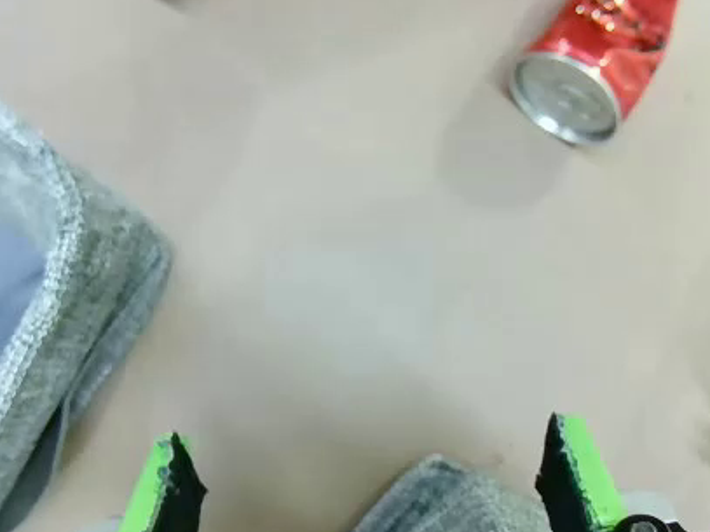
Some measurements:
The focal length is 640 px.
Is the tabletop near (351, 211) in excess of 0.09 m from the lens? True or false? True.
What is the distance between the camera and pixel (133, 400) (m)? 0.186 m.
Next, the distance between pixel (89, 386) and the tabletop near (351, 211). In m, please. 0.098 m.
